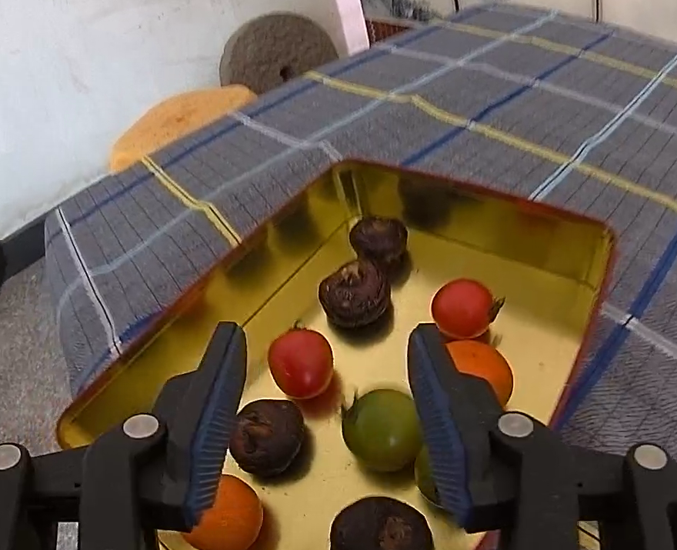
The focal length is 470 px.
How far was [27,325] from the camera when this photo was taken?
1283mm

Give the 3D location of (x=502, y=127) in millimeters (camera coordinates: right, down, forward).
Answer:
(140, -122, 369)

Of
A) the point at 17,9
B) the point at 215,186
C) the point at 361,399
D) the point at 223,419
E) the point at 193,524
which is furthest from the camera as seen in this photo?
the point at 17,9

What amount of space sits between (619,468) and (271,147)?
1.302 feet

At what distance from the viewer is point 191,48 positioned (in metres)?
1.45

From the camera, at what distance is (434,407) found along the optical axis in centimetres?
9.2

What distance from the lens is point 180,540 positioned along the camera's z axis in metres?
0.19

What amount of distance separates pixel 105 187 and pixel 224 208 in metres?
0.18

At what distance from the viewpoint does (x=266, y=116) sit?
1.541 ft

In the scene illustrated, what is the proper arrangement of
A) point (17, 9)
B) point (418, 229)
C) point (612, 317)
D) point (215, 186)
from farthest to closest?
point (17, 9)
point (215, 186)
point (418, 229)
point (612, 317)

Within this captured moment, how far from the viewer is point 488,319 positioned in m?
0.22

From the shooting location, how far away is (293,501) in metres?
0.20

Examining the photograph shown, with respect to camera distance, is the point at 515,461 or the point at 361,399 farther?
the point at 361,399

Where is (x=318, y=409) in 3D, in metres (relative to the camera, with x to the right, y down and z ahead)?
(-0.010, 0.066, 0.227)

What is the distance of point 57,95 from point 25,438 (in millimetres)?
1070

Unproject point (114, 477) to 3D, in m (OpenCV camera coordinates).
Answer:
(-0.035, 0.033, 0.064)

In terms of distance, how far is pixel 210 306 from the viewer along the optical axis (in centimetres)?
24.6

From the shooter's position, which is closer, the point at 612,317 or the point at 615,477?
the point at 615,477

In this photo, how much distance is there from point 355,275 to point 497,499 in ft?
0.61

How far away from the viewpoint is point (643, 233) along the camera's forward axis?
255 millimetres

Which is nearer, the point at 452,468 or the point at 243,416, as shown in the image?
the point at 452,468

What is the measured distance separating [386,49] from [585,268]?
0.43 metres

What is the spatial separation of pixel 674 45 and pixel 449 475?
625mm
